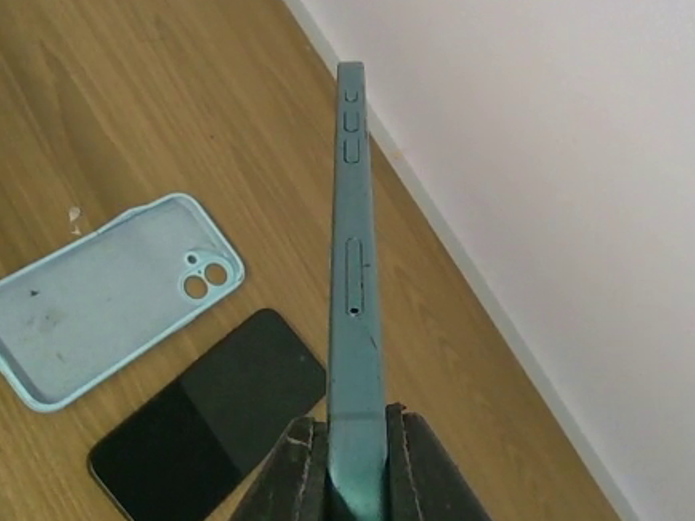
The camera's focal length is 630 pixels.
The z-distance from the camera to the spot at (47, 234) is 14.5 inches.
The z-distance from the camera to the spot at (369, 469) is 3.3 inches.
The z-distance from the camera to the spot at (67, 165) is 15.3 inches.
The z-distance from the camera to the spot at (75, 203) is 15.1 inches.
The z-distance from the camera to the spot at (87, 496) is 13.1 inches.
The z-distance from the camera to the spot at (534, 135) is 18.5 inches.
